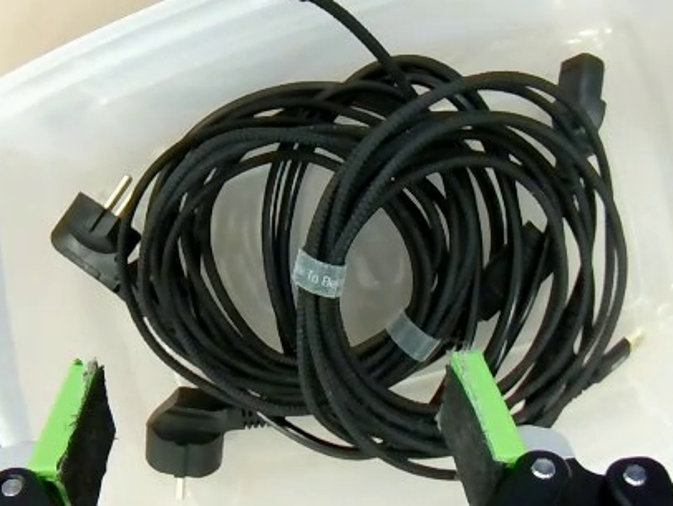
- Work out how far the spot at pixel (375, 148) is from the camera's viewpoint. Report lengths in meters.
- Maybe 0.181 m.
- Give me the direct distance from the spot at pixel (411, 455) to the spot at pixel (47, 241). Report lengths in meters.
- I get 0.193 m.
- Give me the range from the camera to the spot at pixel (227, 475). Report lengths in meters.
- Close to 0.282 m.
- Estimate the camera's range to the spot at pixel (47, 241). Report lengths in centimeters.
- Looks like 26.7 cm.
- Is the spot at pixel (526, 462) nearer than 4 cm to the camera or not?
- no
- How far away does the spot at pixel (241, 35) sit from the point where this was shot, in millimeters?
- 195 mm.
